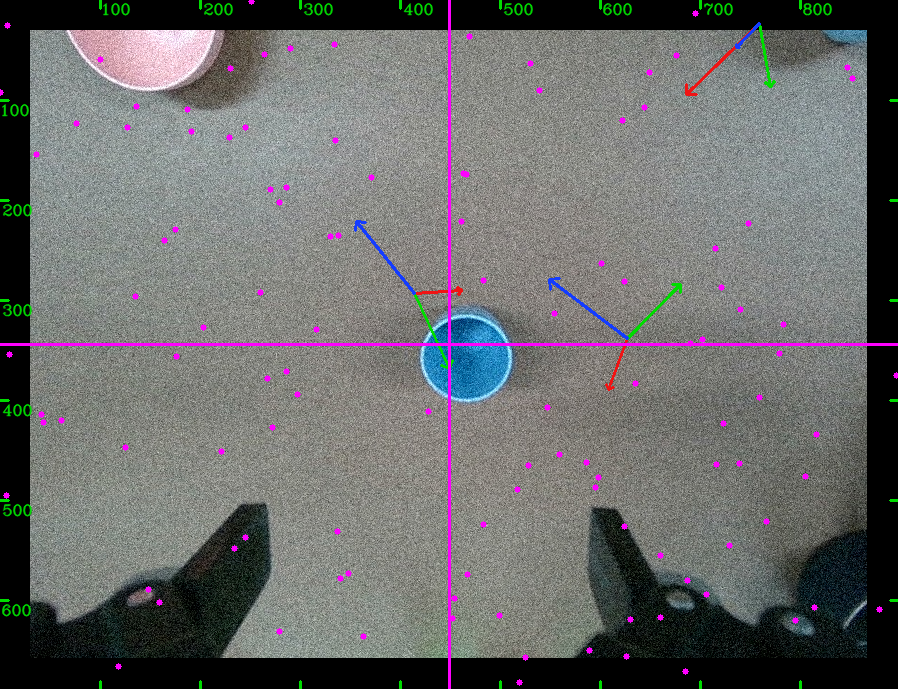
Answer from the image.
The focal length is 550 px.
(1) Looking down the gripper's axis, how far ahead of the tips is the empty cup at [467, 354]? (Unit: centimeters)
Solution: 40.9cm.
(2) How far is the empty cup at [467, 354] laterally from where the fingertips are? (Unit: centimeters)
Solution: 1.2cm to the right.
